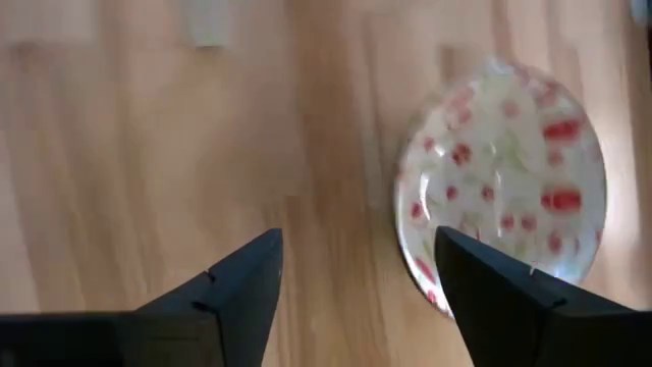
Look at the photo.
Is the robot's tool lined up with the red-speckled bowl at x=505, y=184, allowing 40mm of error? No.
